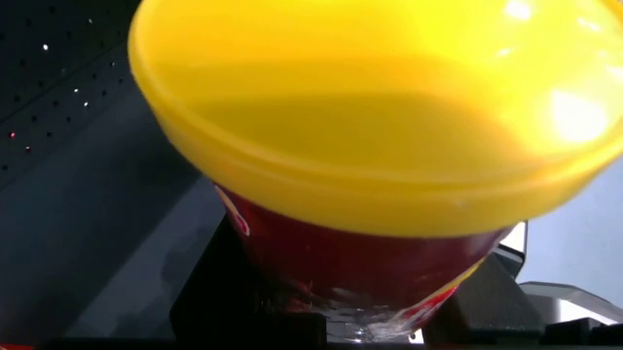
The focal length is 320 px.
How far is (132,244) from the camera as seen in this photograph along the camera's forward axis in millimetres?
282

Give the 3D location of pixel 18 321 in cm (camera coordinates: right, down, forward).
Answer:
(-22.3, 10.7, 23.8)

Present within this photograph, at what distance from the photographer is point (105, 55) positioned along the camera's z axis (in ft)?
1.13

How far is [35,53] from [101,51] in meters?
0.07

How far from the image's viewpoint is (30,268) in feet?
0.85

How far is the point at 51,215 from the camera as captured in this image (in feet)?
0.94

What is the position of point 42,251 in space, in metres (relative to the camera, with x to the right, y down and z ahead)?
(-0.230, 0.061, 0.267)

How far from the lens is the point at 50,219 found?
0.28 m

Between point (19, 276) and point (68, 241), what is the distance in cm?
3.9

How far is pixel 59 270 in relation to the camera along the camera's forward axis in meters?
0.26

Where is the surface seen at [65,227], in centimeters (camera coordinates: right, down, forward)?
(-22.2, 4.2, 28.2)

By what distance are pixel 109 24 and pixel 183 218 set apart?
22.7 cm

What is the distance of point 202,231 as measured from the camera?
300mm

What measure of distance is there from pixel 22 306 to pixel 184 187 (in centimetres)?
15.3

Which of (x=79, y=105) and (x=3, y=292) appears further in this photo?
(x=79, y=105)

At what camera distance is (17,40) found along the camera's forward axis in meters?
0.27

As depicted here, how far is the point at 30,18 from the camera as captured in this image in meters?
0.27

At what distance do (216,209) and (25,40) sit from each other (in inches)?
8.65

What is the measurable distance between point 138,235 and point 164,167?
78 mm
